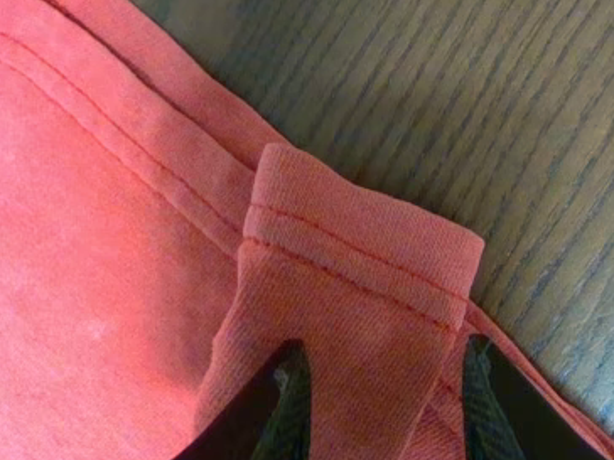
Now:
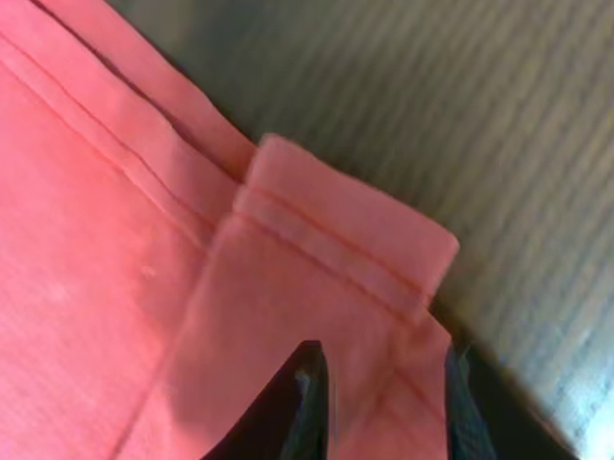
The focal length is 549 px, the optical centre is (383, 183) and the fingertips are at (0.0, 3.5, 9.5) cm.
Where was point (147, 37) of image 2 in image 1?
[186, 49]
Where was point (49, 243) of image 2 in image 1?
[86, 275]
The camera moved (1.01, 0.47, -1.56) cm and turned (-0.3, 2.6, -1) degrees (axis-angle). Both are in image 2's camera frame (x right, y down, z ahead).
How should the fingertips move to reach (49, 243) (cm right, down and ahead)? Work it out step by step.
In image 1: (86, 275)
Lens distortion: small
With the camera's turn undone = (86, 275) rotated by (0.3, -2.6, 1) degrees = (52, 269)
Disparity in y = 269 - 243 = 26 px
Pixels from centre = 269 - 183 = 86 px
Depth = (focal length * move down - pixels from centre * move ahead) / disparity = (549 * 0.47 - 86 * (-1.56)) / 26 = (258.03 - (-134.16)) / 26 = 392.19 / 26 = 15.1 cm
Right of the camera = (x - centre x) * depth / focal length = (49 - 383) * 15.1 / 549 = -9.2 cm
Down from the camera = (y - centre y) * depth / focal length = (243 - 183) * 15.1 / 549 = 1.7 cm
From the fingertips = (right, down, depth) - fingertips = (-9.2, 1.7, 15.1) - (0.0, 3.5, 9.5) = (-9.2, -1.8, 5.6) cm
Would the fingertips close on that exact spot? no
